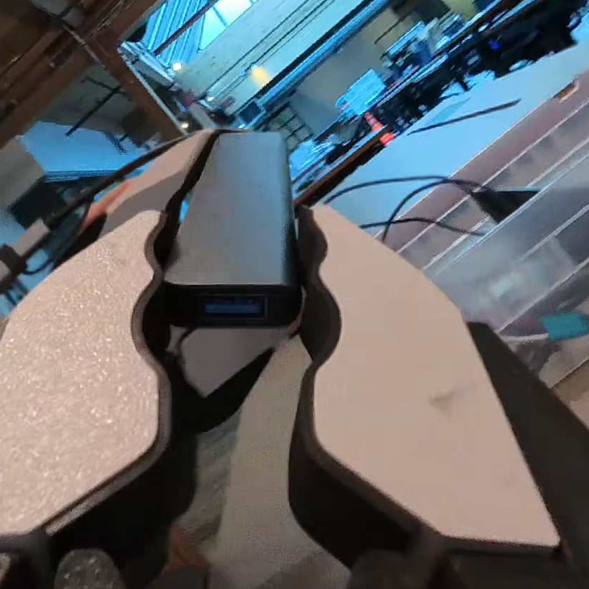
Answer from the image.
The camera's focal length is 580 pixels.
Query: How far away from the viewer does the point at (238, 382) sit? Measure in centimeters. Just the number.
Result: 25.4
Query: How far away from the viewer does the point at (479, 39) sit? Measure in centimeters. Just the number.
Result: 402.8
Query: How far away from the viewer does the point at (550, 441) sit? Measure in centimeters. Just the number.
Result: 8.0
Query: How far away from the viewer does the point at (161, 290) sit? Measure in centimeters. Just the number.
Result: 10.3
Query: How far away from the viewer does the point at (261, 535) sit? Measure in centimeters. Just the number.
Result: 45.0
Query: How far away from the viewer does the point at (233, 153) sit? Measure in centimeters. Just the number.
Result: 17.7
